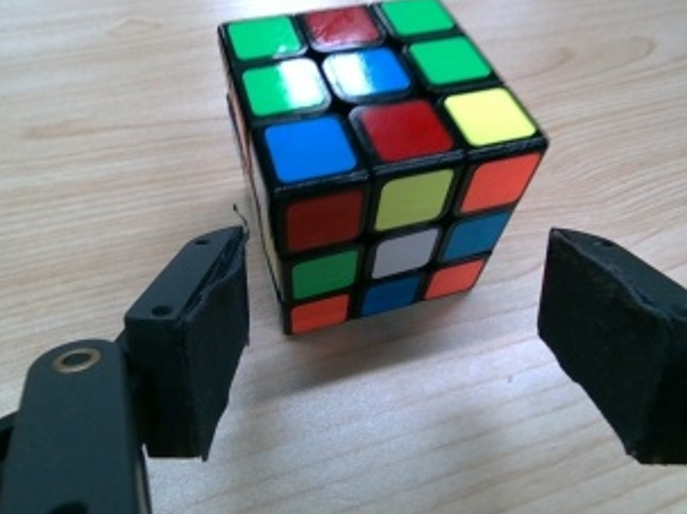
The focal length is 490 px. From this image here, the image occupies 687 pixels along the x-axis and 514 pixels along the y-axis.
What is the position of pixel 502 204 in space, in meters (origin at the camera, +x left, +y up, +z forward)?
(-0.034, 0.011, 0.106)

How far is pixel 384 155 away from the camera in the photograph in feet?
0.293

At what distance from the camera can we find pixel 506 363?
0.422 feet

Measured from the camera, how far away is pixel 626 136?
0.180 m

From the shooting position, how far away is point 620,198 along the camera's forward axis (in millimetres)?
163

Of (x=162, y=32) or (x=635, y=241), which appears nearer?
(x=635, y=241)

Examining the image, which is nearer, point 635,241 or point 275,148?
point 275,148

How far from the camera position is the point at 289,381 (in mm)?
123

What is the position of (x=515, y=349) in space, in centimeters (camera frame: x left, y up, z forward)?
(-4.6, -2.5, 13.1)

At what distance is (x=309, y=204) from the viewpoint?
0.087m

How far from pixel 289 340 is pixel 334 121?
0.062 meters

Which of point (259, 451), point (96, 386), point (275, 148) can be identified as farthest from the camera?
point (259, 451)

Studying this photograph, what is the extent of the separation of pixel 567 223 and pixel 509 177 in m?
0.069

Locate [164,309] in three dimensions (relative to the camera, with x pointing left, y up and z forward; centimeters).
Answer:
(2.7, -0.8, 7.3)

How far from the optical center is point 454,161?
0.297 feet

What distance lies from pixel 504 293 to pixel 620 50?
144 mm

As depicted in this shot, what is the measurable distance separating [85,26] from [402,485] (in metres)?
0.213

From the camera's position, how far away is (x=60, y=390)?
0.207 ft

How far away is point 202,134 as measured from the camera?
0.171 m

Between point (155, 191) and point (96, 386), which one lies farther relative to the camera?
point (155, 191)

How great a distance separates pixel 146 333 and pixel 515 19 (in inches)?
8.67

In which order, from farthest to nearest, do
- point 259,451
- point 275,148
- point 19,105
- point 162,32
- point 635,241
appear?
point 162,32, point 19,105, point 635,241, point 259,451, point 275,148

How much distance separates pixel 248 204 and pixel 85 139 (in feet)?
0.210
